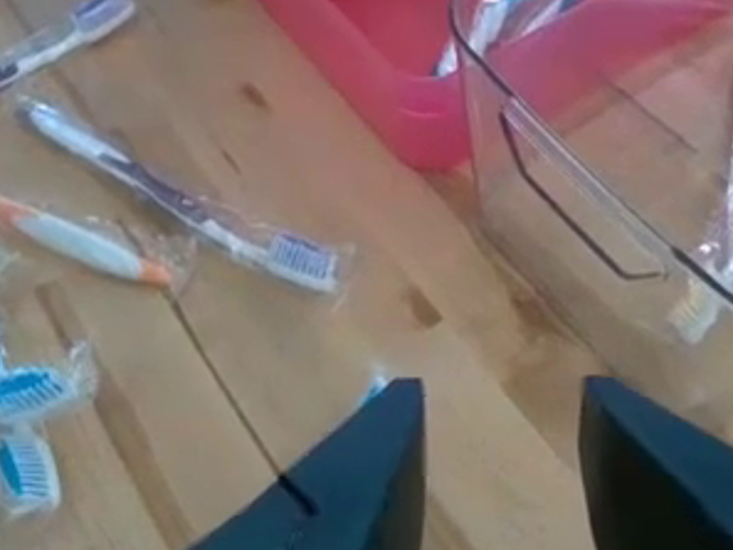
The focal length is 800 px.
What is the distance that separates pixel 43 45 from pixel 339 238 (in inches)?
7.61

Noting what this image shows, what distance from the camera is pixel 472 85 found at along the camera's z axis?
0.265 m

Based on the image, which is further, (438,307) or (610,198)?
(438,307)

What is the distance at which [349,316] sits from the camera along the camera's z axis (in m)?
0.327

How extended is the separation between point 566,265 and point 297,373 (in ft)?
0.389

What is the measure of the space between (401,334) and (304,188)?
0.085 metres

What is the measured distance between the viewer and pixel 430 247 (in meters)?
0.342

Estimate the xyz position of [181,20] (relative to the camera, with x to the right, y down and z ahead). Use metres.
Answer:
(-0.094, -0.131, 0.427)

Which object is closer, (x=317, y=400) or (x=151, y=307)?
(x=317, y=400)

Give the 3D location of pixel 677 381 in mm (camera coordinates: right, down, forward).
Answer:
(119, 41, 299)

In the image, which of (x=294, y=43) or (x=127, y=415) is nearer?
(x=127, y=415)

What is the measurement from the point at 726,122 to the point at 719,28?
0.198 feet

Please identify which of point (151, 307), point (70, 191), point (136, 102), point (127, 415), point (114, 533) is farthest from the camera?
point (136, 102)

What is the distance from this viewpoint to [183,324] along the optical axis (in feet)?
1.087

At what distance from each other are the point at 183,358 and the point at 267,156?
0.104 metres

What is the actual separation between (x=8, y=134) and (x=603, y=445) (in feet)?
1.195

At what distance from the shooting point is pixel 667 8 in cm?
36.0

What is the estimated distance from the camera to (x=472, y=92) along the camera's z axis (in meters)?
0.267

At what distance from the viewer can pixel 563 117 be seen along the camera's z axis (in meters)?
0.371

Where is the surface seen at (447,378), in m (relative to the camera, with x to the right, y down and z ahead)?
(0.032, 0.040, 0.309)

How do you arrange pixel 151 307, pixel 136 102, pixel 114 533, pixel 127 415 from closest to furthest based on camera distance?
pixel 114 533 → pixel 127 415 → pixel 151 307 → pixel 136 102

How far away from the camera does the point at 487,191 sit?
35.0 cm

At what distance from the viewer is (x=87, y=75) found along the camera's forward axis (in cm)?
41.0
